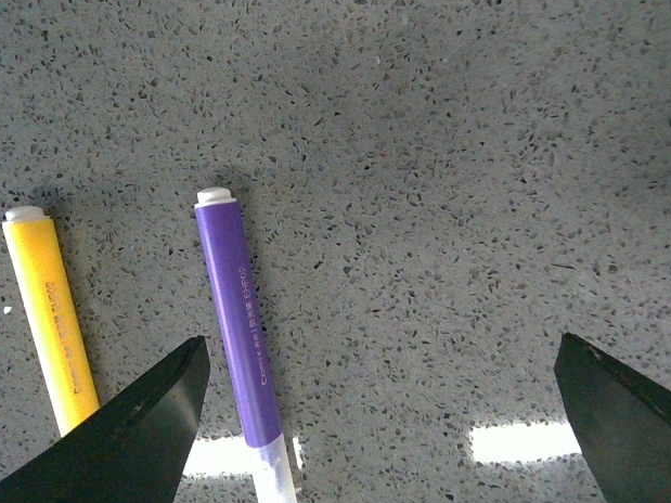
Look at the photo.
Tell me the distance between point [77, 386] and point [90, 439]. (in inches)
~4.8 in
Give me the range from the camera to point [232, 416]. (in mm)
The camera is 173 mm from point [232, 416].
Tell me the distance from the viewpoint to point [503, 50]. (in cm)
The depth is 14.9 cm.
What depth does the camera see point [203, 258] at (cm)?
It's about 16.7 cm away.
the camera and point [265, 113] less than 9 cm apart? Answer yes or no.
no
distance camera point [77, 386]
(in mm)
Somewhere near 167 mm.
